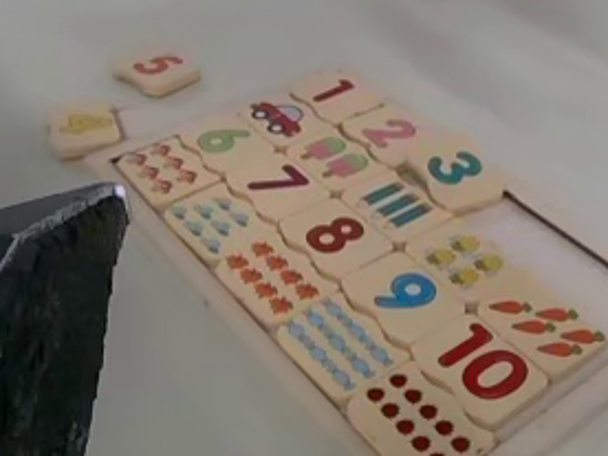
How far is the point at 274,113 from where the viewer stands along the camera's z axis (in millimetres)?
366

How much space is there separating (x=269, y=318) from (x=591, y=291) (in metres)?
0.108

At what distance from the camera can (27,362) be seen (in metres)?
0.076

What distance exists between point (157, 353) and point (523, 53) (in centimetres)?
23.8

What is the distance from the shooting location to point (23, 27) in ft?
1.421

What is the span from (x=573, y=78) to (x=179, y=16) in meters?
0.200

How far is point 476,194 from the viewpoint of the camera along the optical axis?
322mm

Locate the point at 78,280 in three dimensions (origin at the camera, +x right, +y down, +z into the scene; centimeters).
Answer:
(-2.3, 0.5, 9.0)

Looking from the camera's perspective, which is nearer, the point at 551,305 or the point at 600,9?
the point at 551,305

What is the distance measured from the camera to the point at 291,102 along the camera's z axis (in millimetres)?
371

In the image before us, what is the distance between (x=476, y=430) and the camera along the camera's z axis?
246 millimetres

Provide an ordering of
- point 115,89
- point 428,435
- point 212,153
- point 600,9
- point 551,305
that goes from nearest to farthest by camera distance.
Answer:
point 428,435, point 551,305, point 212,153, point 115,89, point 600,9

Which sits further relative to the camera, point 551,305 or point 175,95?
point 175,95

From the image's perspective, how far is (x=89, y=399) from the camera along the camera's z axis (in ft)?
0.304

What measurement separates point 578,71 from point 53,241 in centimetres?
35.5

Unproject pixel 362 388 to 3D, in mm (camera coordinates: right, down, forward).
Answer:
(17, 47, 258)

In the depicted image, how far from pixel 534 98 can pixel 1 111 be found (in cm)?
23.5

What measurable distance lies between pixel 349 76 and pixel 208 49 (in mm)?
76

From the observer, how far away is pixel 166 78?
39.1 centimetres

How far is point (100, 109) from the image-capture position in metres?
0.374

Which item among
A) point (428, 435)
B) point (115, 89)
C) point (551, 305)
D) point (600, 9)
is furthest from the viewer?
point (600, 9)

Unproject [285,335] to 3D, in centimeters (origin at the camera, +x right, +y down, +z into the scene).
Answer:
(-0.6, 3.3, 27.4)

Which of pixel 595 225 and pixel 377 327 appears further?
pixel 595 225
